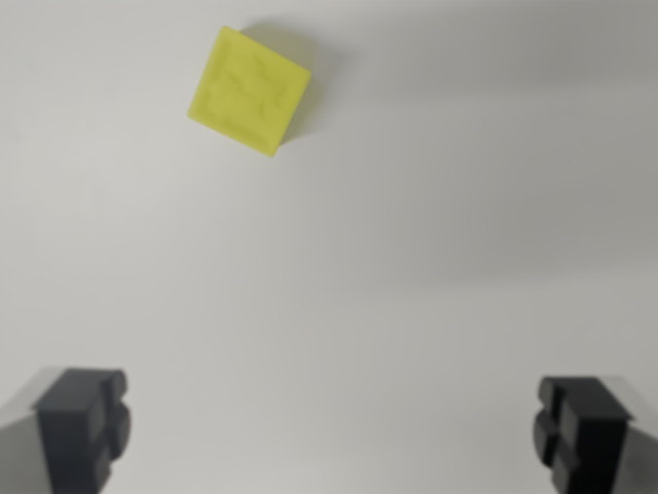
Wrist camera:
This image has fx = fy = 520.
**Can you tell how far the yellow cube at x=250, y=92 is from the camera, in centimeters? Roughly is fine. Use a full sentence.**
From the lens, the yellow cube at x=250, y=92 is about 29 centimeters away.

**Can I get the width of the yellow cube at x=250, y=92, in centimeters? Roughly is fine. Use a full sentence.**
For the yellow cube at x=250, y=92, the width is 5 centimeters.

